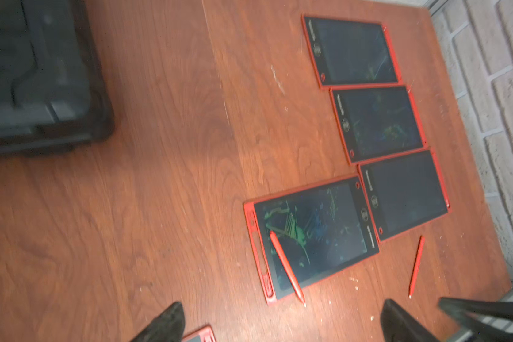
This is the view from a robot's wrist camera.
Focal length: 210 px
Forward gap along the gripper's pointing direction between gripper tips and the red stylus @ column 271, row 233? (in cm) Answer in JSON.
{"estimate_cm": 18.9}
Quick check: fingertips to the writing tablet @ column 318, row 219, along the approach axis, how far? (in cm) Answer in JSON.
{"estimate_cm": 22.2}
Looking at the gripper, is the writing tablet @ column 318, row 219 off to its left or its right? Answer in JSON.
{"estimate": "right"}
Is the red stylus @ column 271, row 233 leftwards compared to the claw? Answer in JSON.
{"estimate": true}
